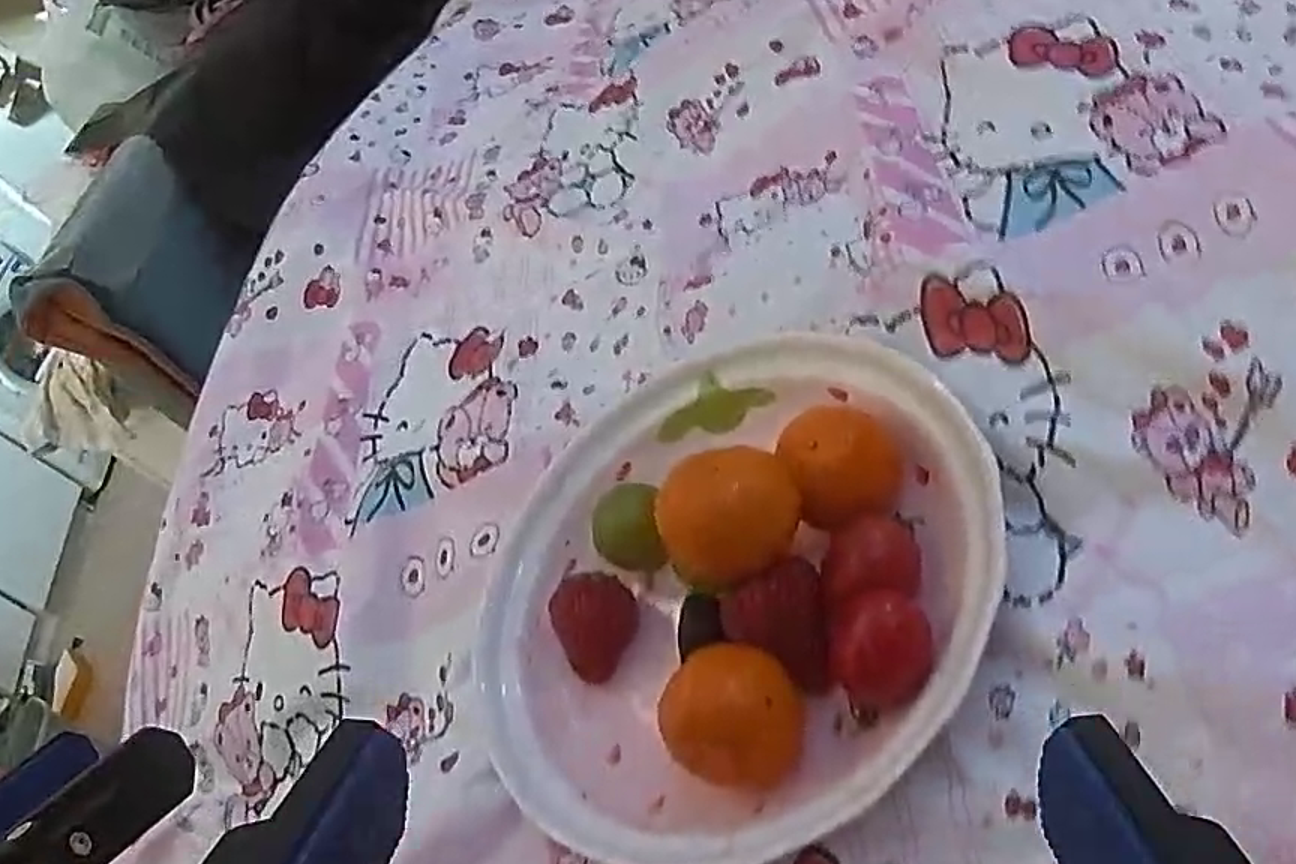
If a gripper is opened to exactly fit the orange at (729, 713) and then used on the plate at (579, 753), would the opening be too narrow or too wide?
too narrow
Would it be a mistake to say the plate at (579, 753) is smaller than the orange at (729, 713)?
yes
